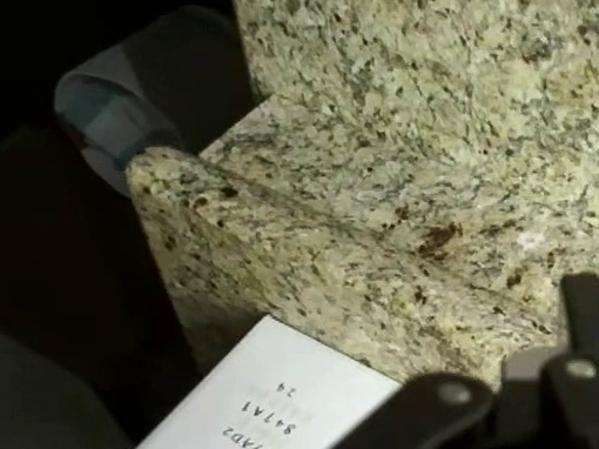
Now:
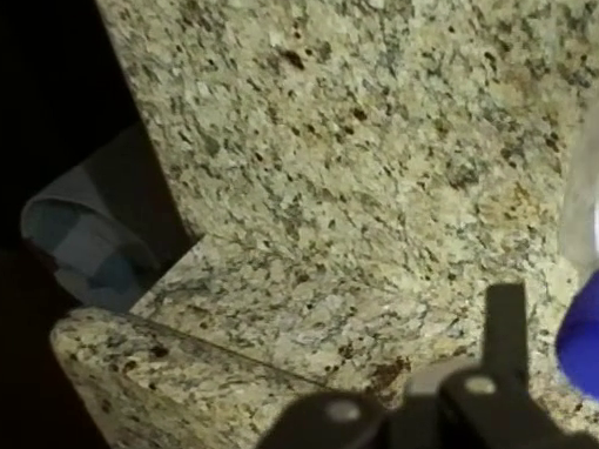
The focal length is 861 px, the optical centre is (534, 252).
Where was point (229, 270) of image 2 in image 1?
[294, 129]
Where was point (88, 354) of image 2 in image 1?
[161, 188]
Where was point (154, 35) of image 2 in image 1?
out of view
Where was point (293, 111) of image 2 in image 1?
out of view
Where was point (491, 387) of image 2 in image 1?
on the gripper
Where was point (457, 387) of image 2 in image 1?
on the gripper
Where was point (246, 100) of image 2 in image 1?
out of view
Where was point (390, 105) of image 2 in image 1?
out of view
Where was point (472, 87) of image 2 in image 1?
out of view
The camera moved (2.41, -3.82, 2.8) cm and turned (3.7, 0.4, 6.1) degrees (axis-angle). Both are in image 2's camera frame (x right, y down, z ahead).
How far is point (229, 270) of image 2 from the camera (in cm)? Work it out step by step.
Match in image 1: (294, 129)
Lens distortion: small
With the camera's turn undone = (294, 129) rotated by (-3.7, -0.4, -6.1) degrees = (280, 211)
Parallax in y = 211 - 270 = -59 px
Pixels from centre = 211 - 252 = -41 px
Depth = (focal length · move down - pixels from centre · move ahead) / parallax = (861 · (-3.82) - (-41) · 2.8) / (-59) = (-3289.02 - (-114.8)) / (-59) = -3174.22 / (-59) = 53.8 cm
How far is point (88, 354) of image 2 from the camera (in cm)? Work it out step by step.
Match in image 1: (161, 188)
Lens distortion: small
With the camera's turn undone = (161, 188) rotated by (-3.7, -0.4, -6.1) degrees = (153, 284)
Parallax in y = 284 - 354 = -70 px
Pixels from centre = 284 - 252 = 32 px
Depth = (focal length · move down - pixels from centre · move ahead) / parallax = (861 · (-3.82) - 32 · 2.8) / (-70) = (-3289.02 - 89.6) / (-70) = -3378.62 / (-70) = 48.3 cm
